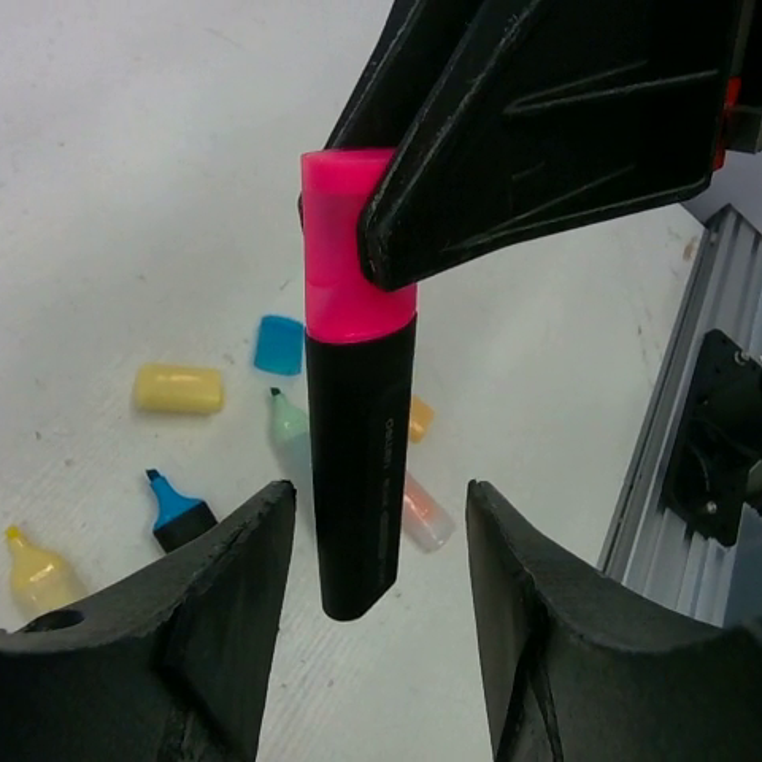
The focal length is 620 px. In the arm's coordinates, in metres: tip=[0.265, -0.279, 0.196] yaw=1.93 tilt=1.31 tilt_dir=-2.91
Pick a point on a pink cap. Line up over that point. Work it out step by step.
Pink cap: pixel (350, 310)
Where the gripper would land: (386, 488)
Gap right in the image: about -0.026 m
Gap up in the image: about 0.018 m
Image right, in the arm's axes = (cos(yaw), sin(yaw)) = (cos(1.93), sin(1.93)) = (-0.352, 0.936)
Image up, in the arm's axes = (-sin(yaw), cos(yaw)) = (-0.936, -0.352)
Move = gap right * image right + gap up * image up = -0.026 * (-0.352, 0.936) + 0.018 * (-0.936, -0.352) = (-0.008, -0.031) m
New position = tip + move = (0.265, -0.279) + (-0.008, -0.031) = (0.257, -0.310) m
Length of the move = sqrt((-0.008)^2 + (-0.031)^2) = 0.032 m
Lined up to begin with (within 0.02 m)? 0.032 >= 0.02, so no
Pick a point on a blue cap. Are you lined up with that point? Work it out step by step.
Blue cap: pixel (281, 334)
Where the gripper would land: (386, 488)
Gap right in the image: about 0.008 m, after correcting for the viewing angle (in raw pixels, the point is left of the landing spot)
Gap up in the image: about 0.138 m
Image right, in the arm's axes = (cos(yaw), sin(yaw)) = (cos(1.93), sin(1.93)) = (-0.352, 0.936)
Image up, in the arm's axes = (-sin(yaw), cos(yaw)) = (-0.936, -0.352)
Move = gap right * image right + gap up * image up = 0.008 * (-0.352, 0.936) + 0.138 * (-0.936, -0.352) = (-0.132, -0.041) m
New position = tip + move = (0.265, -0.279) + (-0.132, -0.041) = (0.133, -0.320) m
Length of the move = sqrt((-0.132)^2 + (-0.041)^2) = 0.138 m
Lined up (within 0.02 m)? 0.138 >= 0.02, so no
